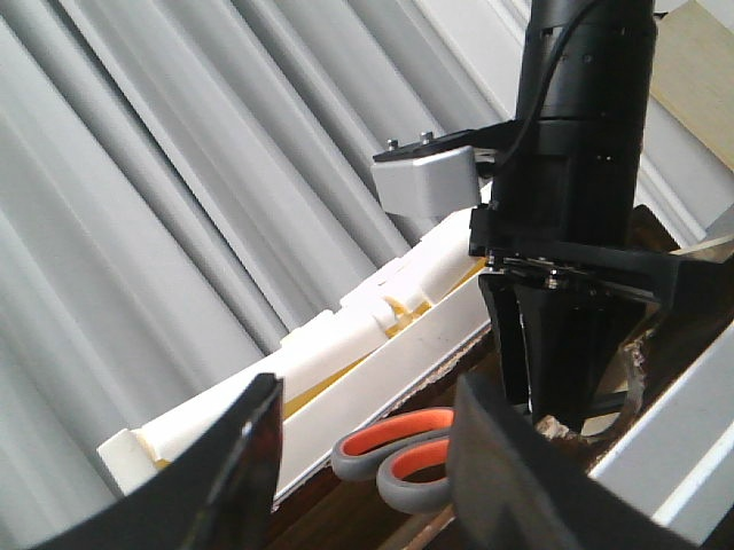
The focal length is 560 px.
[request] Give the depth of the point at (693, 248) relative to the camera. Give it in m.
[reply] 0.34 meters
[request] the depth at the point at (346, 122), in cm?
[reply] 96 centimeters
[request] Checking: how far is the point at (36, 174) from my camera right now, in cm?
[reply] 83 centimeters
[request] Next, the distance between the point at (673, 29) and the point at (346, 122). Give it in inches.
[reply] 28 inches
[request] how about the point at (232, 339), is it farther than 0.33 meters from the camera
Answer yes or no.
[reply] Yes
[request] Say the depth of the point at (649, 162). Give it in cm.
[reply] 109 centimeters
